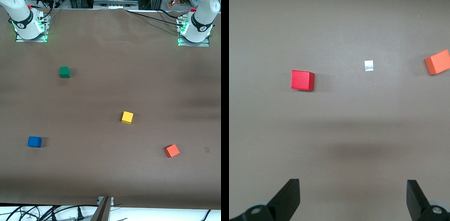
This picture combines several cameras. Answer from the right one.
Query: How far does the red cube at (x=302, y=80) lie from the point of view of this shot?
Result: 48.6 cm.
Query: How wide is the red cube at (x=302, y=80) where the fingers would close on it?
Result: 6.2 cm.
